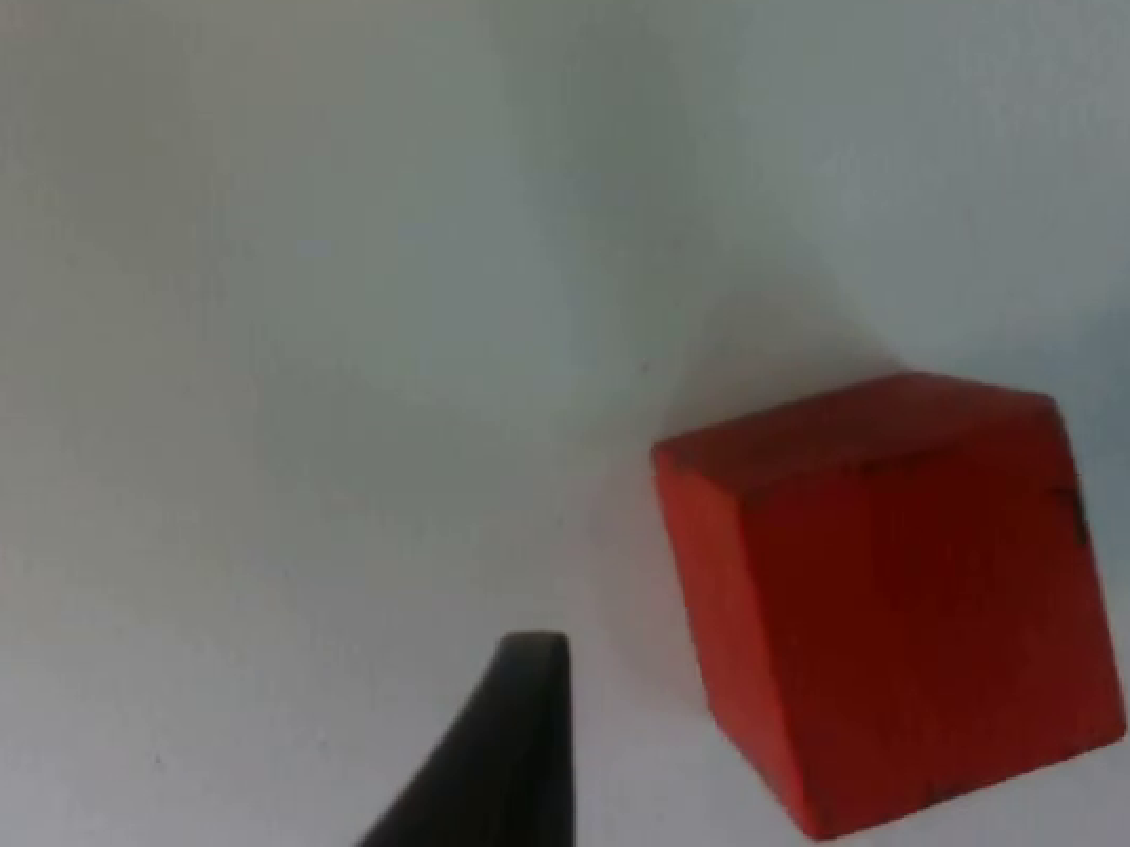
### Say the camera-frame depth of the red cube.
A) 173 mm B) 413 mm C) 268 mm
A) 173 mm

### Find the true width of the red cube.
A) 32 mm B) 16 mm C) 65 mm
C) 65 mm

